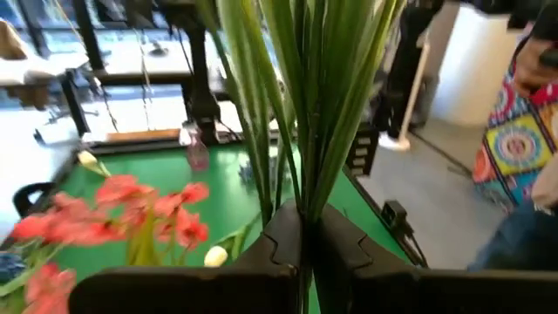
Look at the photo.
For pixel <65, 69> and pixel <355, 38>, which is farther from the camera? Answer: pixel <65, 69>
How far off is pixel <173, 69> from whoever took this picture? Answer: ~111.6 cm
what is distance of pixel <314, 130> to the camera Answer: ~8.8 cm
What is the distance between the camera and pixel <31, 151>? Answer: ~245.6 cm
For my depth test, please say which of pixel <383, 160> and pixel <210, 123> is the farther object. Answer: pixel <383, 160>
Next, the distance between pixel <210, 123> and pixel <65, 69>. Answer: ~168.7 cm
